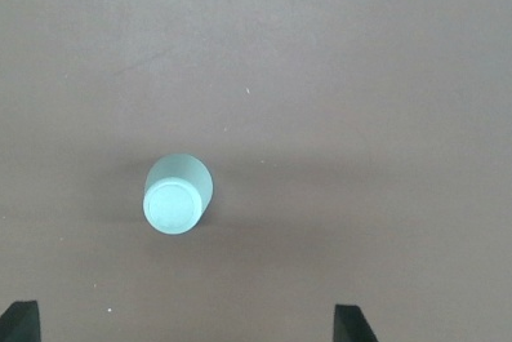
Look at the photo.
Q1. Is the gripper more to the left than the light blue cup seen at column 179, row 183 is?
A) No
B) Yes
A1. A) No

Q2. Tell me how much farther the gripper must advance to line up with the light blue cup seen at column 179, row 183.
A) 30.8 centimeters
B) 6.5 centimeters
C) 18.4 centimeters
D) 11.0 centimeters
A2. A) 30.8 centimeters

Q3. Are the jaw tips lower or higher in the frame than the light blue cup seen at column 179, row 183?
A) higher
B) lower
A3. B) lower

